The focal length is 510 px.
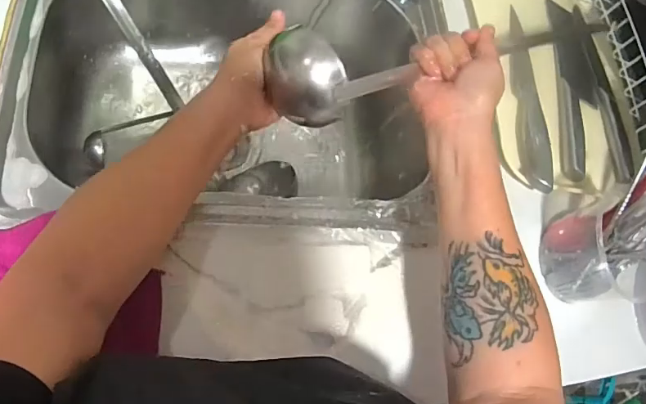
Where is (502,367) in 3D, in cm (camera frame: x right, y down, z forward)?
(12.4, 10.7, 31.2)

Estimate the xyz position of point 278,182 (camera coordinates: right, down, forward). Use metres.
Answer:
(-0.051, -0.022, 0.583)

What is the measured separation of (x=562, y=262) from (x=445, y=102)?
0.221 m

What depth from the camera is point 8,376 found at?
191mm

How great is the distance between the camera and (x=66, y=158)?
20.07 inches

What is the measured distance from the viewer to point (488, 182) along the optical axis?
1.196 feet

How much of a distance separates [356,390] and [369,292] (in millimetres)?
152

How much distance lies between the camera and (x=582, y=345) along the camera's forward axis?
0.524 metres

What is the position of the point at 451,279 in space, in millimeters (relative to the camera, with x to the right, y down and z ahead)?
(94, 54, 355)

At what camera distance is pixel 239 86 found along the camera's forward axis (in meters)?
0.403

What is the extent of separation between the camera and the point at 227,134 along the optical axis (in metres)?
0.392

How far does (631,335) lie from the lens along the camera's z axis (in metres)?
0.535

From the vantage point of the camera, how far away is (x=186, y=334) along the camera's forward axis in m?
0.372

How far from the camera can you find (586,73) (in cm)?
60.7
